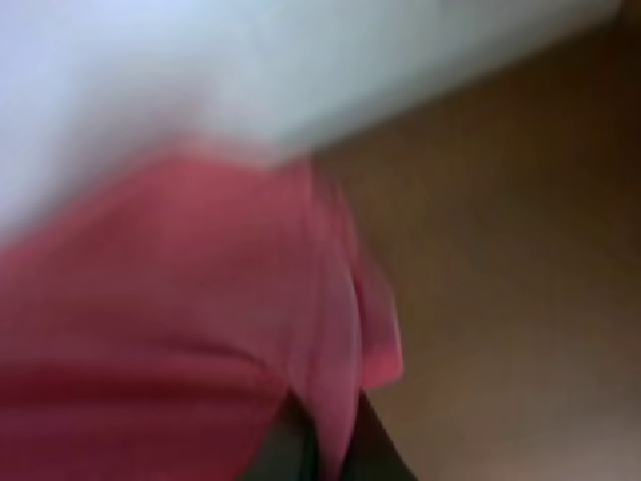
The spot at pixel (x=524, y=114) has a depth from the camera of 51 cm.
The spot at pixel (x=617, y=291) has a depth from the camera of 42 cm.
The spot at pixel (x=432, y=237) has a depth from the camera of 49 cm.
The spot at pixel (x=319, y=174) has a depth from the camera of 56 cm.
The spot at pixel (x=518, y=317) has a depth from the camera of 44 cm.
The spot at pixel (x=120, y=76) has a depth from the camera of 40 cm.
